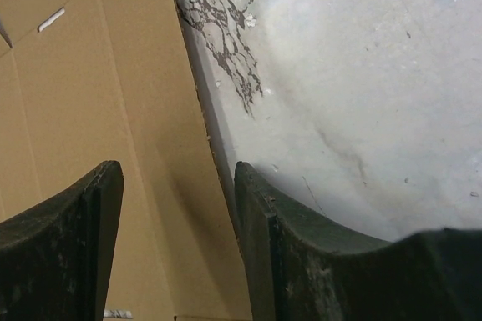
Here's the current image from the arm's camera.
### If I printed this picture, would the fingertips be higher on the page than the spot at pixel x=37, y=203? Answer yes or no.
yes

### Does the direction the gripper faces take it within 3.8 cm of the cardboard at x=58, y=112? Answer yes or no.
no

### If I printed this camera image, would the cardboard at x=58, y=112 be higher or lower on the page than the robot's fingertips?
higher

